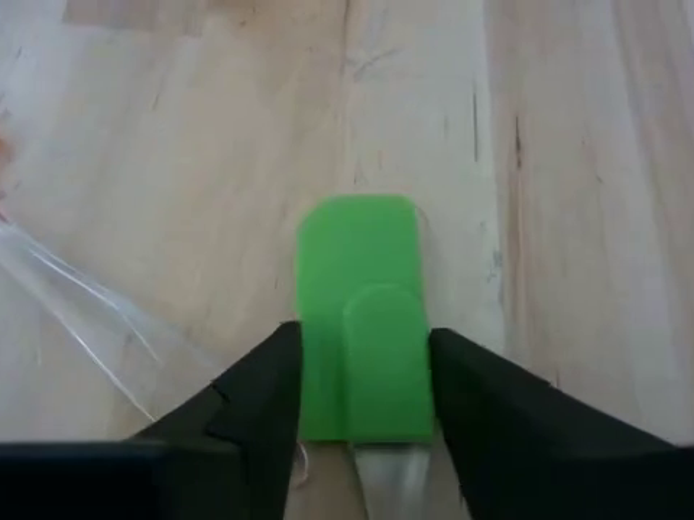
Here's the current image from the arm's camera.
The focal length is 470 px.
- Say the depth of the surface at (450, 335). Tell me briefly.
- The range from the camera to the surface at (450, 335) is 10.1 cm.
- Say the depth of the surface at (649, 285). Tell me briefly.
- The range from the camera to the surface at (649, 285) is 12.3 cm.
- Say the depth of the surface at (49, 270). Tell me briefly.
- The range from the camera to the surface at (49, 270) is 10.9 cm.
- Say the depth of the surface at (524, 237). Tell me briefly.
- The range from the camera to the surface at (524, 237) is 12.4 cm.
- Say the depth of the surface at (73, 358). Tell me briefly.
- The range from the camera to the surface at (73, 358) is 10.3 cm.
